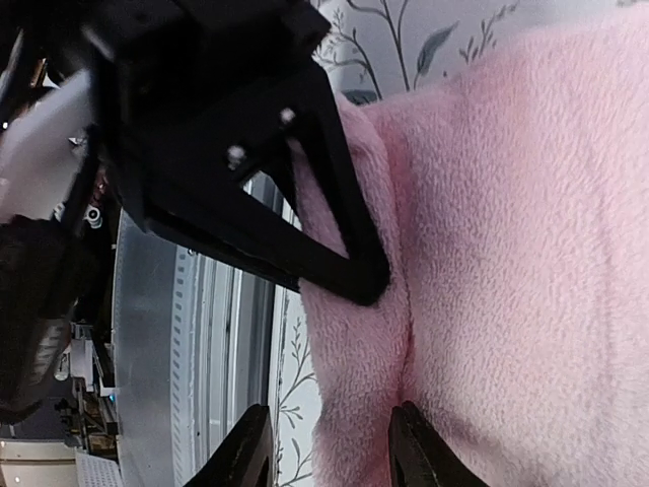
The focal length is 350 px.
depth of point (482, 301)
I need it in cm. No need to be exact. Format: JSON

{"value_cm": 9}

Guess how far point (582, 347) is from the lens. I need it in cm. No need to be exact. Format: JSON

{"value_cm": 7}

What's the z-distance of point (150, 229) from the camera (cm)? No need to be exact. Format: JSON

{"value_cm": 11}

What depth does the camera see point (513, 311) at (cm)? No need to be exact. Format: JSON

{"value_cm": 8}

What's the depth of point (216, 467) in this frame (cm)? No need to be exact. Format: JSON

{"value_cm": 6}

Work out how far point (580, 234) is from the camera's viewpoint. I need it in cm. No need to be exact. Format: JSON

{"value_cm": 7}

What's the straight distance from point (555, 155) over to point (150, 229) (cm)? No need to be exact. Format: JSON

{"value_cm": 13}

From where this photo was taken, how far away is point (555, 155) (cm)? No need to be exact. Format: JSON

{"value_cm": 8}

